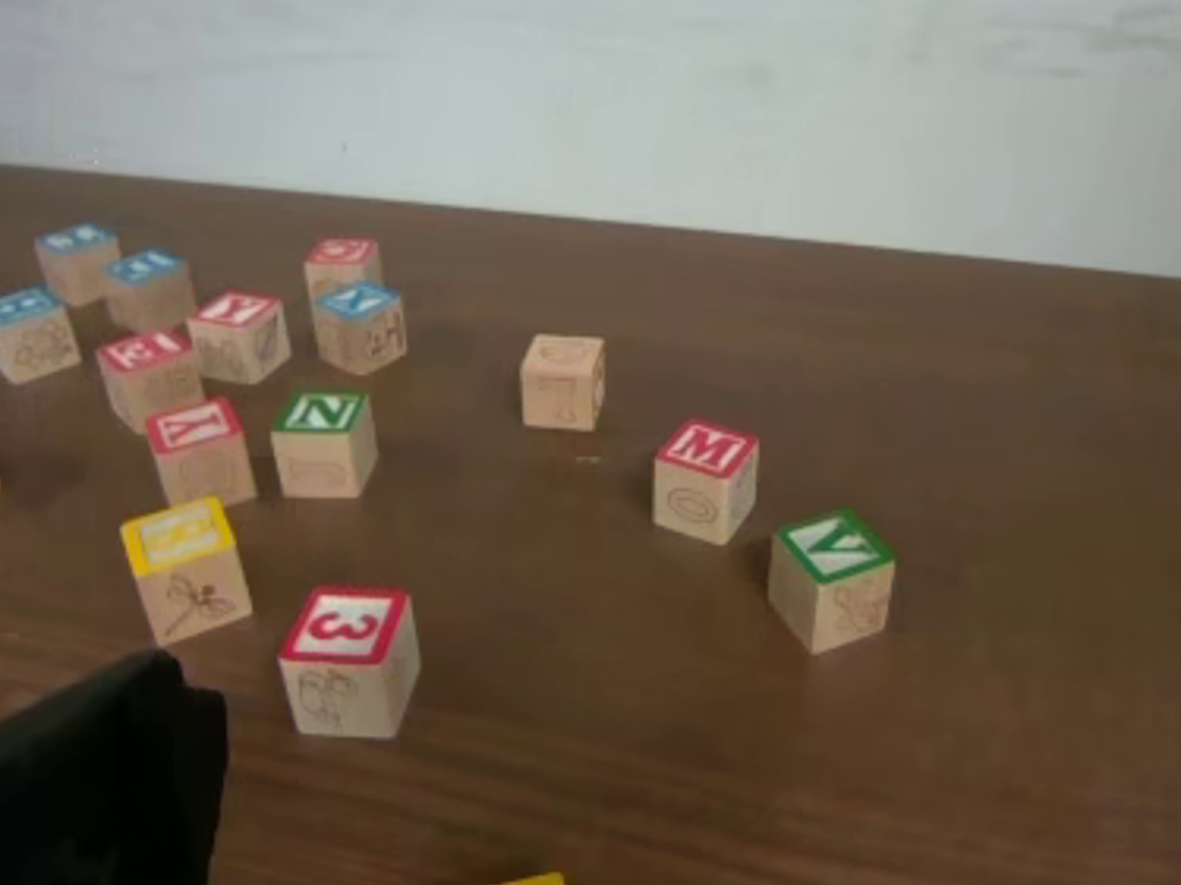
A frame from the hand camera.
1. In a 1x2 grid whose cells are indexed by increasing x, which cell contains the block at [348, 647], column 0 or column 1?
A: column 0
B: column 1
A
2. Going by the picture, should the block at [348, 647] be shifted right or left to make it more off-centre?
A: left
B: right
A
